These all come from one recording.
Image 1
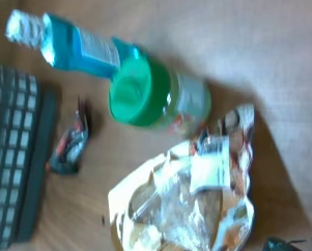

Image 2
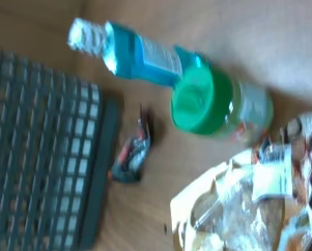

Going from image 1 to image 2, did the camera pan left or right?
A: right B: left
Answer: B
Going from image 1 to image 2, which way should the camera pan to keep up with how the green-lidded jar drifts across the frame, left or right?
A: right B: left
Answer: A
